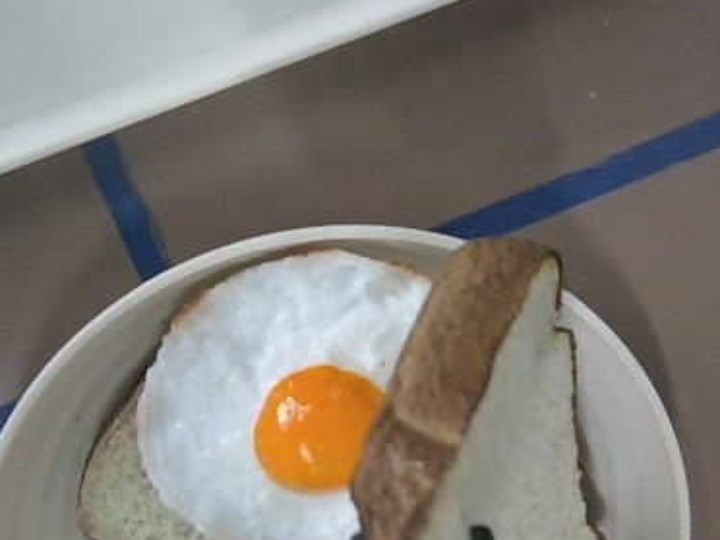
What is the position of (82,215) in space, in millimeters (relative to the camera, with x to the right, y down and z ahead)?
(-74, -14, 238)

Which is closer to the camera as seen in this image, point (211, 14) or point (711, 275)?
point (211, 14)

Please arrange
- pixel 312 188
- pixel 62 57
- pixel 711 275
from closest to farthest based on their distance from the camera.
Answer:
pixel 62 57 → pixel 312 188 → pixel 711 275

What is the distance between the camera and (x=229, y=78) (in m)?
0.23

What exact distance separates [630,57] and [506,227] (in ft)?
0.19

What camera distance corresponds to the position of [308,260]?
22.7 cm

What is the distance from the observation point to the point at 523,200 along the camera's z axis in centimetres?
25.4

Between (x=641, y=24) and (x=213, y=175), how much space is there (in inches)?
4.88

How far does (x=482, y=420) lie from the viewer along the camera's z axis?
15.2 centimetres

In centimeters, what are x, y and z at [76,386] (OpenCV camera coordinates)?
(-7.4, 3.0, 23.5)

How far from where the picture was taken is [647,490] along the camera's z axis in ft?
0.85

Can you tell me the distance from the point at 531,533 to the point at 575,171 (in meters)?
0.11

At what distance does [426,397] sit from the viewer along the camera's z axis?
149 millimetres

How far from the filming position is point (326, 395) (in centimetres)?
22.6

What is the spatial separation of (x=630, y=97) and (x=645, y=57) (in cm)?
1.2

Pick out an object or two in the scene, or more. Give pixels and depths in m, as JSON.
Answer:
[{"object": "bread", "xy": [465, 451], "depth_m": 0.145}, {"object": "egg", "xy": [302, 411], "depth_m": 0.226}]

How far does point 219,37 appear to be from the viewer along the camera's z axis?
0.750ft

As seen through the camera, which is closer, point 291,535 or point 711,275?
point 291,535
